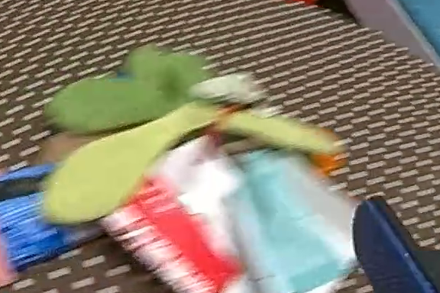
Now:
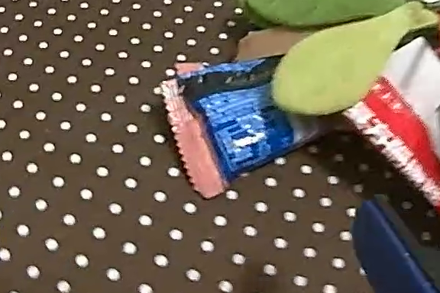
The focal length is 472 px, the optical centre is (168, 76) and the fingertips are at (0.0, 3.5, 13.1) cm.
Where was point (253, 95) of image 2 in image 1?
[39, 199]
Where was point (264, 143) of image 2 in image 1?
[46, 242]
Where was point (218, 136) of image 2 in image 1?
[0, 239]
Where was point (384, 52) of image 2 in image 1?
[150, 157]
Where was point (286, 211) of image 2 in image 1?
out of view
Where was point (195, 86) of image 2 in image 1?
out of view
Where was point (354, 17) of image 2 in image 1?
[139, 121]
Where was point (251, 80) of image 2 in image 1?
[43, 184]
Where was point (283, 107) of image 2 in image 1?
[49, 215]
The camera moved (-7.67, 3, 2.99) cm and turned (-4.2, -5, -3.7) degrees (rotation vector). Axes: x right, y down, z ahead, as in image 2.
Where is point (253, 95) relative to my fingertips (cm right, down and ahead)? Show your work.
Match in image 1: (39, 199)
Lens distortion: large, but it mostly cancels out here
With the camera's turn undone = (39, 199) rotated by (4.2, 5, 3.7) degrees = (78, 154)
Parallax in x = 78 - 253 = -175 px
Pixels from centre = 78 - 168 = -90 px
Depth = (focal length · move right - pixels from centre · move ahead) / parallax = (472 · (-7.67) - (-90) · 2.99) / (-175) = (-3620.24 - (-269.1)) / (-175) = -3351.14 / (-175) = 19.1 cm
Right of the camera = (x - centre x) · depth / focal length = (253 - 168) · 19.1 / 472 = 3.4 cm
Down from the camera = (y - centre y) · depth / focal length = (95 - 76) · 19.1 / 472 = 0.8 cm
From the fingertips = (right, down, depth) - fingertips = (3.4, 0.8, 19.1) - (0.0, 3.5, 13.1) = (3.4, -2.7, 6.0) cm
Between the fingers? no
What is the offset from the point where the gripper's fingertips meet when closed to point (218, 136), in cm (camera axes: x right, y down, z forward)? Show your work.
Match in image 1: (0, 239)
Lens distortion: too large to triangulate
Depth ≈ 17.2 cm
Right of the camera = (x - centre x) · depth / focal length = (218 - 168) · 17.2 / 472 = 1.8 cm
Down from the camera = (y - centre y) · depth / focal length = (136 - 76) · 17.2 / 472 = 2.2 cm
From the fingertips = (right, down, depth) - fingertips = (1.8, 2.2, 17.2) - (0.0, 3.5, 13.1) = (1.8, -1.3, 4.1) cm
Between the fingers? no
